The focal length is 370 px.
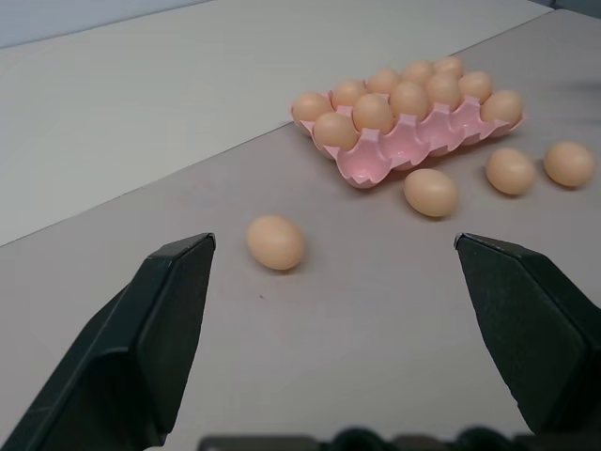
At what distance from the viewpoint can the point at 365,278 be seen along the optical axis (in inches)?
10.84

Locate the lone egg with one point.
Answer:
(276, 242)

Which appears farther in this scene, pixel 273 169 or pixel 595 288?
pixel 273 169

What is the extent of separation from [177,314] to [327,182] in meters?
0.29

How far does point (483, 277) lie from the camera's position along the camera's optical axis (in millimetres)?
90

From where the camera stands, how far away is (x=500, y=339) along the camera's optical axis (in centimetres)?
8.2

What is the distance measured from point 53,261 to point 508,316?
0.32 meters

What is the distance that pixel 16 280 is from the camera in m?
0.28

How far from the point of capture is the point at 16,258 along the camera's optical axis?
292 millimetres

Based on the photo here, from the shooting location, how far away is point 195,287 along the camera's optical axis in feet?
0.28

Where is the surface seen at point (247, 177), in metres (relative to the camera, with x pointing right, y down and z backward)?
(-0.050, -0.049, -0.359)

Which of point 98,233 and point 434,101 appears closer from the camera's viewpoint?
point 98,233

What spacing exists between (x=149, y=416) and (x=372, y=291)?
0.22 meters

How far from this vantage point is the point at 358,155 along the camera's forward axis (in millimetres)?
342

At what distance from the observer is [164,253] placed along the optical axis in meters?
0.08

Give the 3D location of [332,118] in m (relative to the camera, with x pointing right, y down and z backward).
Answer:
(0.031, -0.101, -0.340)

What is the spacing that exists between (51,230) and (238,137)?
20.0 cm

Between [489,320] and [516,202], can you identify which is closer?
[489,320]
